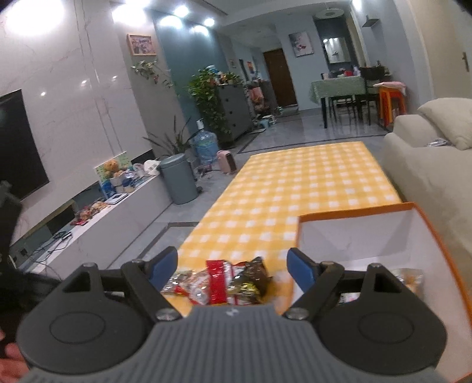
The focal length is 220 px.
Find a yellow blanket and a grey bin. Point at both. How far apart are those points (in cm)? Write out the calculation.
Yellow blanket: at (253, 220), depth ≈ 58.2 cm
Grey bin: at (176, 169), depth ≈ 175.3 cm
Gap across the image ≈ 59.4 cm
Depth gap = 175.3 - 58.2 = 117.1 cm
Distance = √(gap across the image² + depth gap²) = √(59.4² + 117.1²) = 131.3 cm
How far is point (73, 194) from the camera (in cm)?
131.9
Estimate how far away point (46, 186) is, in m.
1.11
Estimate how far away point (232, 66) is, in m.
4.09
